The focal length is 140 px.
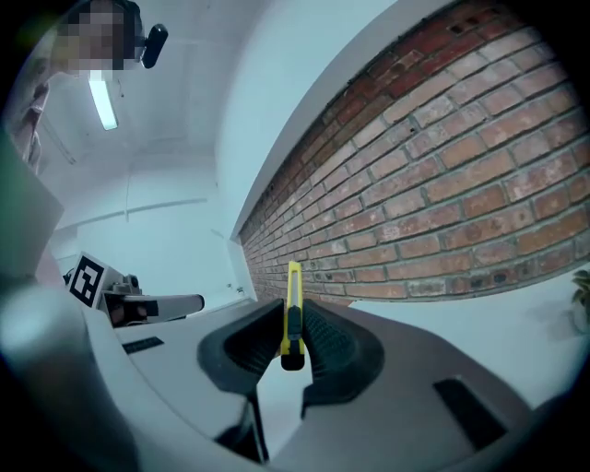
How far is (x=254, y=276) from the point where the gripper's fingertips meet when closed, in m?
1.634

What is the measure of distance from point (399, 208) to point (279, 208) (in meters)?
0.644

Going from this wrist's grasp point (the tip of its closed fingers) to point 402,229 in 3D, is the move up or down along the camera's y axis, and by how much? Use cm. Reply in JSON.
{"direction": "up", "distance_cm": 6.6}

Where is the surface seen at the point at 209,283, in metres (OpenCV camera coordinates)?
(-1.147, 0.654, 1.593)

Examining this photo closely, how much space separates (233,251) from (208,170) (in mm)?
1446

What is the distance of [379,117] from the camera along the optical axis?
294mm

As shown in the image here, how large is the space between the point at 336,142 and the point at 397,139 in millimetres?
211

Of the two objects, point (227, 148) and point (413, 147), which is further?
point (227, 148)

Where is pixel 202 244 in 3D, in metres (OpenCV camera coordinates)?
(-1.295, 0.150, 1.682)

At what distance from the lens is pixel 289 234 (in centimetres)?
79.8

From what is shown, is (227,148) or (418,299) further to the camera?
(227,148)

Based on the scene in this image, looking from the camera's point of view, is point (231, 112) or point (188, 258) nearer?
point (231, 112)

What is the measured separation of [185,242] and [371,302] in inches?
82.48

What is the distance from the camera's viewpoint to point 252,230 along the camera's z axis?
4.476 ft

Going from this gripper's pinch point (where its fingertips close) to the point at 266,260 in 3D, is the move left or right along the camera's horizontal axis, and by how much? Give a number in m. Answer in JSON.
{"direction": "left", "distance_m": 0.254}

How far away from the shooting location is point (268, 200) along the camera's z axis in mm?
941

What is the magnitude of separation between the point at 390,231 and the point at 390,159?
20.1 centimetres

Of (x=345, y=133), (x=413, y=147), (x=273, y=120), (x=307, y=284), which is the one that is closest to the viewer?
(x=413, y=147)

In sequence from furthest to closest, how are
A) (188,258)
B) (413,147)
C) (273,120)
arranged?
(188,258)
(273,120)
(413,147)

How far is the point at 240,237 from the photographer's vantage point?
1873 millimetres

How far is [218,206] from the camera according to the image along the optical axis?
76.13 inches

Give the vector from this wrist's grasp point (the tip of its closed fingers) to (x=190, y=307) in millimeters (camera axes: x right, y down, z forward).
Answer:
(-139, 48, 43)

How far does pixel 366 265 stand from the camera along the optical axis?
0.433m

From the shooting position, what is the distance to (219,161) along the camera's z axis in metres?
1.588

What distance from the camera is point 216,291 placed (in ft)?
5.256

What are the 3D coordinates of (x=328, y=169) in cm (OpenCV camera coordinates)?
(11.9, -24.3, 48.7)

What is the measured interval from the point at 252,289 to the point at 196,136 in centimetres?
251.5
